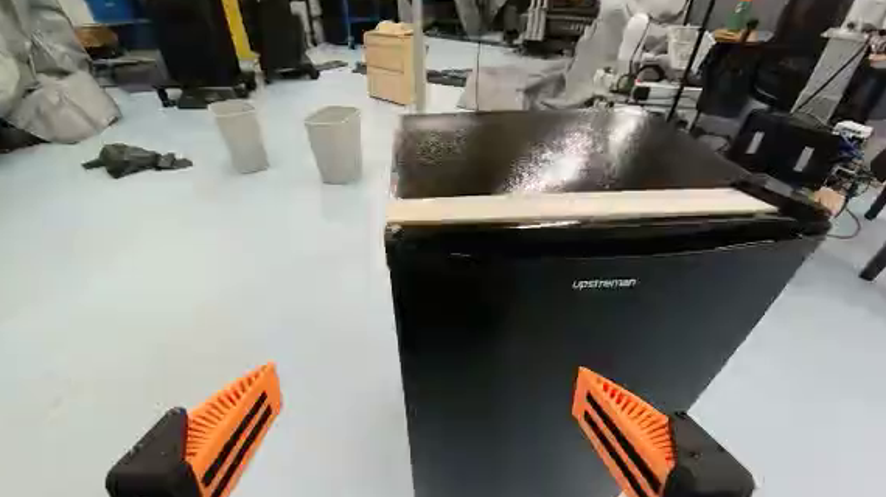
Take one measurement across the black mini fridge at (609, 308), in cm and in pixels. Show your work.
Real size ≈ 46.5 cm
Opposite edges: (396, 320), (774, 300)
Size in the image = sqrt((774 - 396)^2 + (320 - 300)^2) = 379 px
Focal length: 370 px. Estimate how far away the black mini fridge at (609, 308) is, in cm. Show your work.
Depth = focal length * real size / size in the image = 370 * 46.5 / 379 = 45.4 cm
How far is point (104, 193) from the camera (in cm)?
226.2
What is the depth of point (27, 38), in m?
2.652
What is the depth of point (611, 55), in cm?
241.1
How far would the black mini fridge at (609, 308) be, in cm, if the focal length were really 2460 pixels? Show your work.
Depth = focal length * real size / size in the image = 2460 * 46.5 / 379 = 301.8 cm
